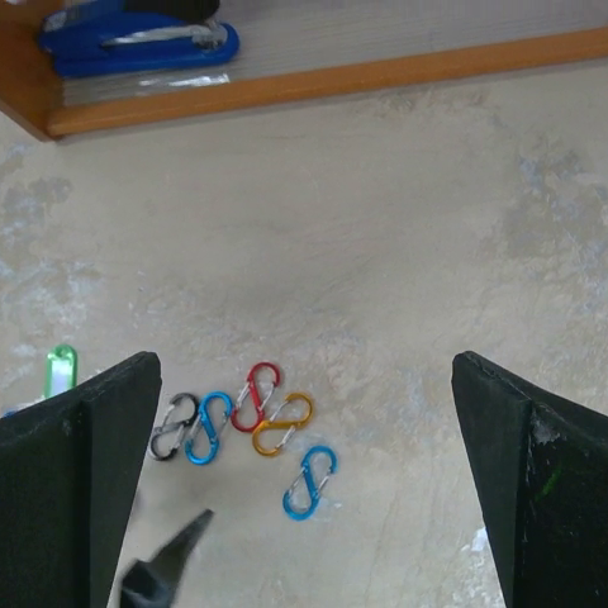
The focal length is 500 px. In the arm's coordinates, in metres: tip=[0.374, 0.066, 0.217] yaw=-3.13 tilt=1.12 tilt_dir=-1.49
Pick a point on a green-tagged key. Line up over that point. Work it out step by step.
Green-tagged key: pixel (62, 360)
Going straight down, the gripper lands at: (347, 397)
Offset right in the image ≈ -0.213 m
Offset up in the image ≈ 0.028 m
Image right, in the arm's axes = (cos(yaw), sin(yaw)) = (cos(-3.13), sin(-3.13)) = (-1.000, -0.012)
Image up, in the arm's axes = (-sin(yaw), cos(yaw)) = (0.012, -1.000)
Move = offset right × image right + offset up × image up = -0.213 × (-1.000, -0.012) + 0.028 × (0.012, -1.000) = (0.213, -0.025) m
Target = tip + move = (0.374, 0.066) + (0.213, -0.025) = (0.587, 0.041) m
Distance to move = √(0.213² + (-0.025)²) = 0.214 m
Lined up before the move (within 0.02 m)? 0.214 ≥ 0.02, so no
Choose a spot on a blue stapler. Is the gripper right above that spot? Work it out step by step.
Blue stapler: pixel (99, 37)
Going straight down, the gripper lands at: (347, 397)
Offset right in the image ≈ -0.177 m
Offset up in the image ≈ 0.266 m
Image right, in the arm's axes = (cos(yaw), sin(yaw)) = (cos(-3.13), sin(-3.13)) = (-1.000, -0.012)
Image up, in the arm's axes = (-sin(yaw), cos(yaw)) = (0.012, -1.000)
Move = offset right × image right + offset up × image up = -0.177 × (-1.000, -0.012) + 0.266 × (0.012, -1.000) = (0.180, -0.264) m
Target = tip + move = (0.374, 0.066) + (0.180, -0.264) = (0.554, -0.198) m
Distance to move = √(0.180² + (-0.264)²) = 0.320 m
Lined up (within 0.02 m)? 0.320 ≥ 0.02, so no
